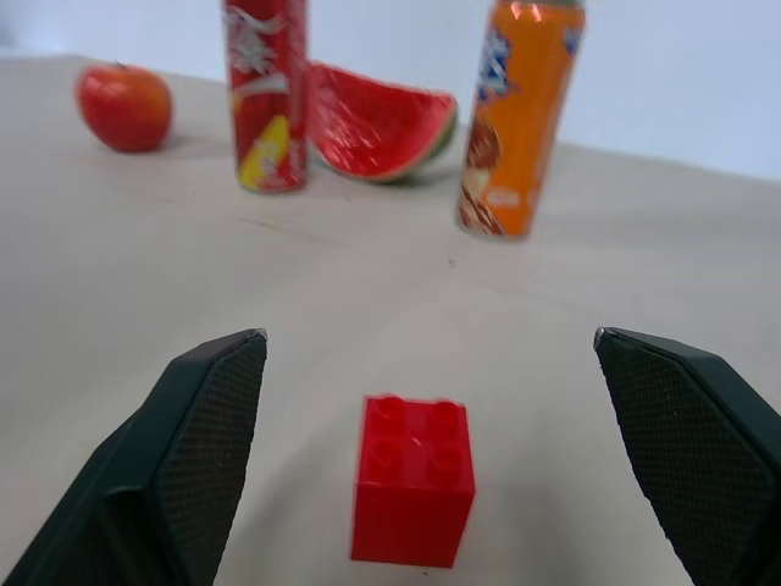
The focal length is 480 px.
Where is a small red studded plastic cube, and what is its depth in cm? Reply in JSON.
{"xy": [413, 479], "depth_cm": 11.6}
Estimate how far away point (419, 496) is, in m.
0.12
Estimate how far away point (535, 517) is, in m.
0.13
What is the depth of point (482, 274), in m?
0.27
